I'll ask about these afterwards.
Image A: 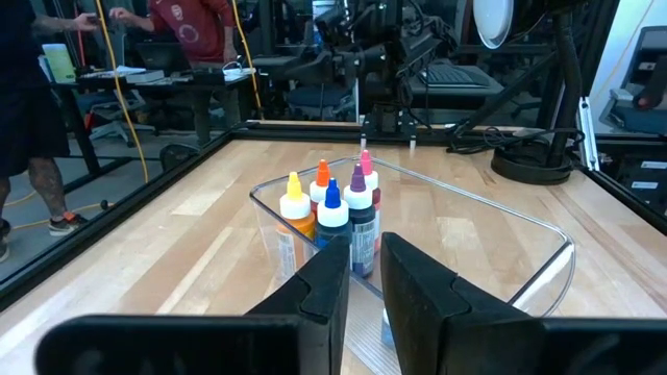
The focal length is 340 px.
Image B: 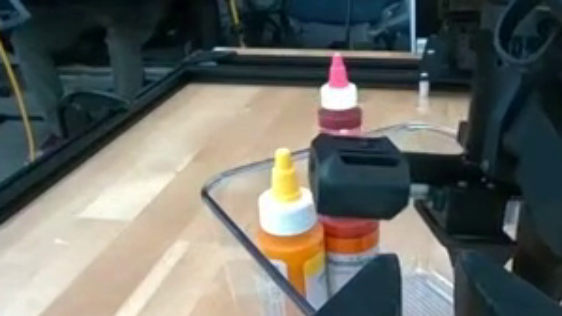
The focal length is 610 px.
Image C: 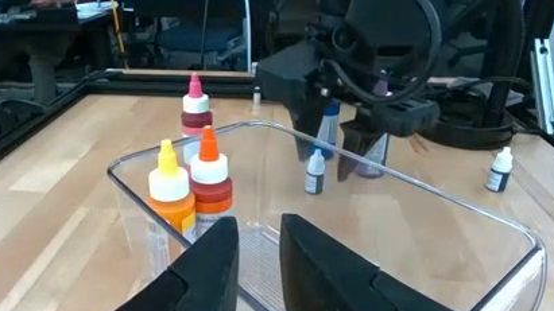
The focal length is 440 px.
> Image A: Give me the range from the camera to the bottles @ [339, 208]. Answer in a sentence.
The bottles @ [339, 208] are at a depth of 289 mm.
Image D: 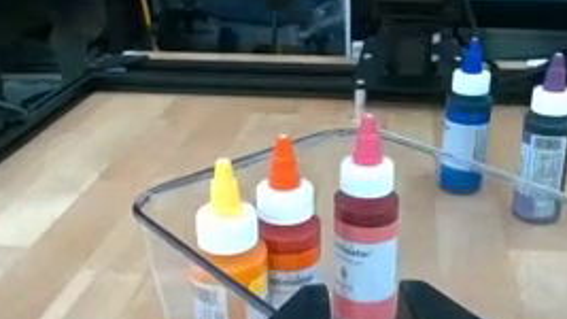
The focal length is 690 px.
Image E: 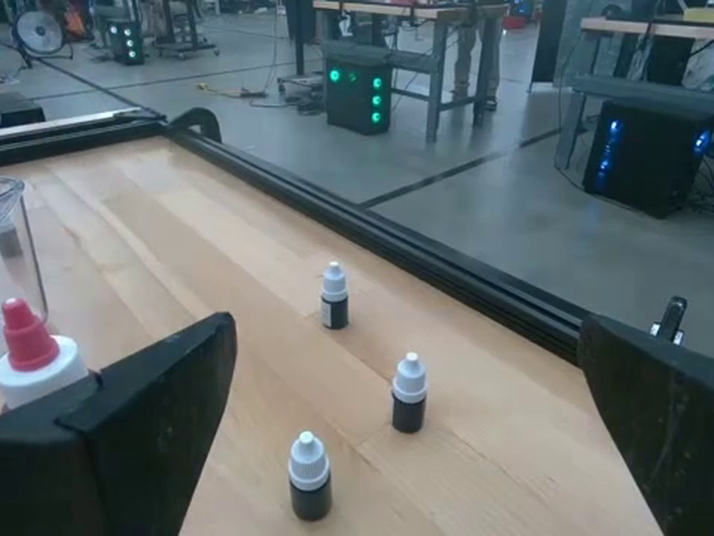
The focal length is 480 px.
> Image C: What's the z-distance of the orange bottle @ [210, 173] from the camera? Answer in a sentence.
The depth of the orange bottle @ [210, 173] is 313 mm.
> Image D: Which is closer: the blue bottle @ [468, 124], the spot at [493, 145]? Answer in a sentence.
Of the blue bottle @ [468, 124] and the spot at [493, 145], nearest the camera position is the blue bottle @ [468, 124].
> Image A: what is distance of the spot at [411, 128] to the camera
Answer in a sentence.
The camera is separated from the spot at [411, 128] by 749 mm.
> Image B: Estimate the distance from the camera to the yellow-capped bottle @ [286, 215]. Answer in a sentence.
From where the picture was taken, the yellow-capped bottle @ [286, 215] is about 302 mm away.
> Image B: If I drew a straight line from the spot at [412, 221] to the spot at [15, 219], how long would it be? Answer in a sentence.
A string stretched from the spot at [412, 221] to the spot at [15, 219] would measure 310 mm.
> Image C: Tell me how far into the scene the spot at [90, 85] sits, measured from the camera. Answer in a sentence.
The depth of the spot at [90, 85] is 764 mm.
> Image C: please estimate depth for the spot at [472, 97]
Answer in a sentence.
From the lens, the spot at [472, 97] is about 672 mm away.
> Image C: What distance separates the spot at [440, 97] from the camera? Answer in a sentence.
The estimated depth of the spot at [440, 97] from the camera is 675 mm.
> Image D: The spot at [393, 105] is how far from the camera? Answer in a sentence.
The spot at [393, 105] has a depth from the camera of 732 mm.
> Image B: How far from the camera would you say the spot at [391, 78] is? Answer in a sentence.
The range from the camera to the spot at [391, 78] is 769 mm.
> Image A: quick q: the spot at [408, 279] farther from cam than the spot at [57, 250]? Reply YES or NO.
NO.
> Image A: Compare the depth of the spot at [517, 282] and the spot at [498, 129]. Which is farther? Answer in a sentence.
Comparing the spot at [517, 282] with the spot at [498, 129], the object at greater depth is the spot at [498, 129].
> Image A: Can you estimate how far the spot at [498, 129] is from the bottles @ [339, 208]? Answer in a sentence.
Taking depth into account, the bottles @ [339, 208] and the spot at [498, 129] are 601 mm apart.
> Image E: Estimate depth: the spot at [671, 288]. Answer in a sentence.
The spot at [671, 288] has a depth from the camera of 1506 mm.
